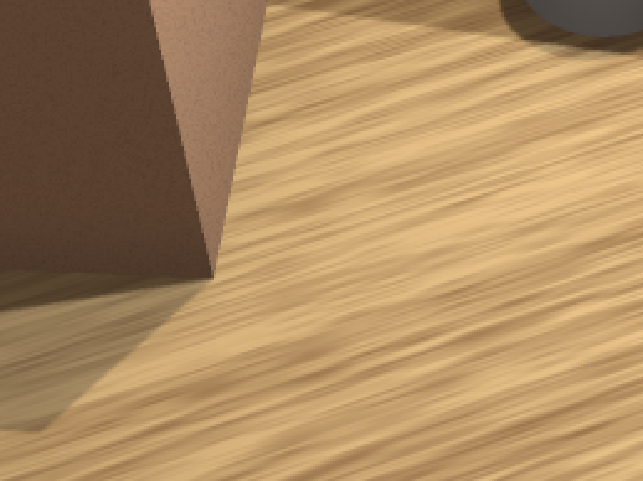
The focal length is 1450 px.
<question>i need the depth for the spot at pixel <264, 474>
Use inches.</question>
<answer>approximately 19.9 in</answer>
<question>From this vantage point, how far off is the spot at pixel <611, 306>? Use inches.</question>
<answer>approximately 21.1 in</answer>
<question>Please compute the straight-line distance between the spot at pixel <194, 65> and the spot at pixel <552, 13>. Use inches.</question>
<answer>approximately 7.4 in</answer>
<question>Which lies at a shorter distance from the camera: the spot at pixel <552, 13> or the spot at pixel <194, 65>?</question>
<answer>the spot at pixel <194, 65></answer>
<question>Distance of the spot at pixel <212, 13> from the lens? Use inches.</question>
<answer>approximately 21.1 in</answer>
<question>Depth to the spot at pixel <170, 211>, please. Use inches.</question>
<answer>approximately 20.8 in</answer>
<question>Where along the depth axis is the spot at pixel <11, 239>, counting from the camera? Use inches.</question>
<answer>approximately 21.7 in</answer>
